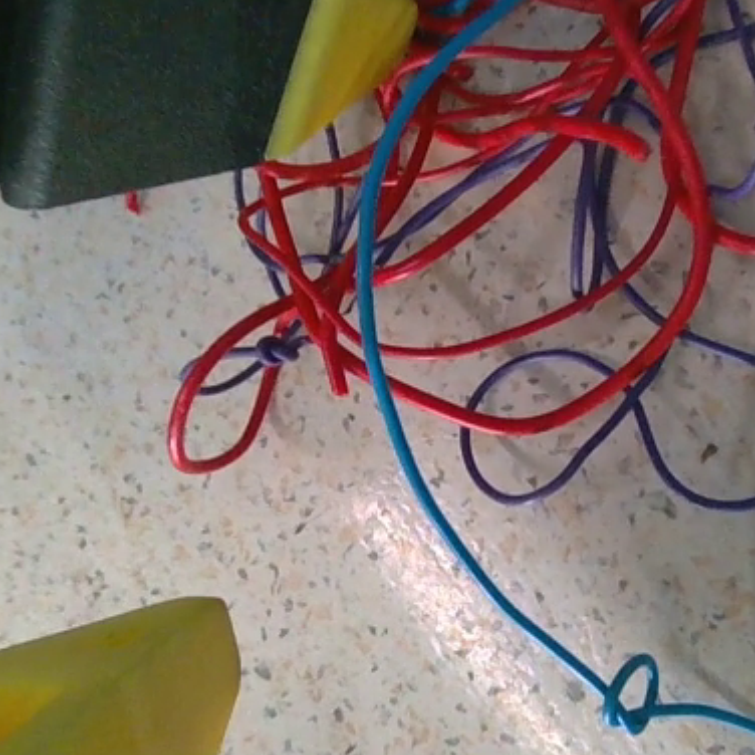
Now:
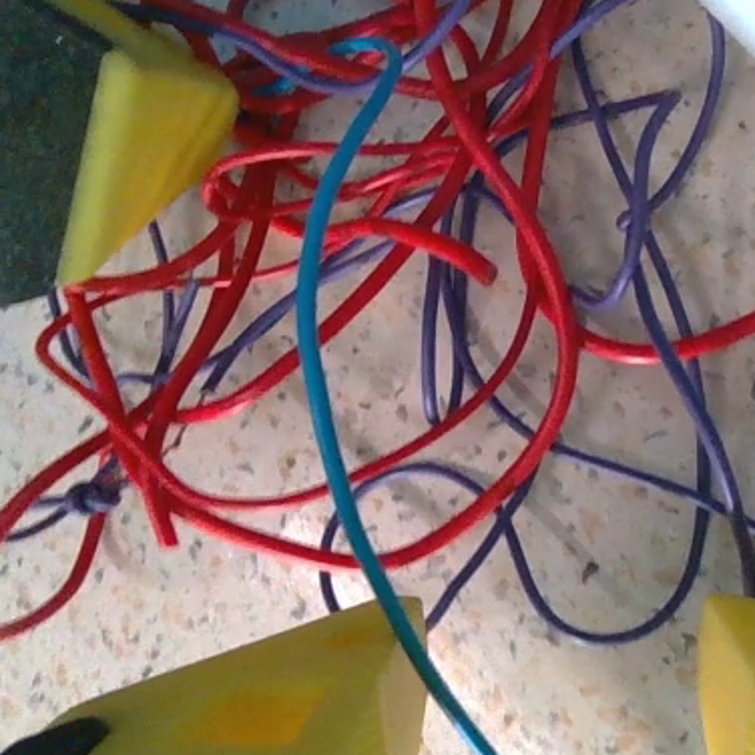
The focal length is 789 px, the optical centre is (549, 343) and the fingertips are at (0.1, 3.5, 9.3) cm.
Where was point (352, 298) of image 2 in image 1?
[507, 188]
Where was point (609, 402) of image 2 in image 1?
[736, 298]
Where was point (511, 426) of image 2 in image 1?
[643, 314]
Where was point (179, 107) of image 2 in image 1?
[376, 9]
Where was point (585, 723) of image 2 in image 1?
[695, 591]
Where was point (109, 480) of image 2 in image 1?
[291, 338]
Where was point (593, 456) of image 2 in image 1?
[720, 344]
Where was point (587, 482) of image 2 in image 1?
[711, 370]
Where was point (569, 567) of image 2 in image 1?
[690, 447]
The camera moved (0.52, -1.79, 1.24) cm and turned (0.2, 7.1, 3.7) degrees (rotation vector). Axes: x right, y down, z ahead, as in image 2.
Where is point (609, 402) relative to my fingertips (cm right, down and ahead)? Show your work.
Match in image 1: (736, 298)
Lens distortion: small
Without the rotation = (736, 298) rotated by (-0.2, -7.1, -3.7) degrees = (632, 293)
Parallax in y = 293 − 402 = -109 px
Pixels from centre = 293 − 343 = -50 px
Depth = (focal length × move down − pixels from centre × move ahead) / parallax = (789 × (-1.79) − (-50) × 1.24) / (-109) = (-1412.31 − (-62)) / (-109) = -1350.31 / (-109) = 12.4 cm
Right of the camera = (x − centre x) × depth / focal length = (609 − 549) × 12.4 / 789 = 0.9 cm
Down from the camera = (y − centre y) × depth / focal length = (402 − 343) × 12.4 / 789 = 0.9 cm
Offset = (right, down, depth) − fingertips = (0.9, 0.9, 12.4) − (0.1, 3.5, 9.3) = (0.8, -2.6, 3.1) cm
Between the fingers? no
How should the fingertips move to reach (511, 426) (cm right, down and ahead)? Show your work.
Match in image 1: (643, 314)
Lens distortion: small
Without the rotation = (643, 314) rotated by (-0.2, -7.1, -3.7) degrees = (543, 314)
Parallax in y = 314 − 426 = -112 px
Pixels from centre = 314 − 343 = -29 px
Depth = (focal length × move down − pixels from centre × move ahead) / parallax = (789 × (-1.79) − (-29) × 1.24) / (-112) = (-1412.31 − (-35.96)) / (-112) = -1376.35 / (-112) = 12.3 cm
Right of the camera = (x − centre x) × depth / focal length = (511 − 549) × 12.3 / 789 = -0.6 cm
Down from the camera = (y − centre y) × depth / focal length = (426 − 343) × 12.3 / 789 = 1.3 cm
Offset = (right, down, depth) − fingertips = (-0.6, 1.3, 12.3) − (0.1, 3.5, 9.3) = (-0.7, -2.2, 3.0) cm
Between the fingers? no
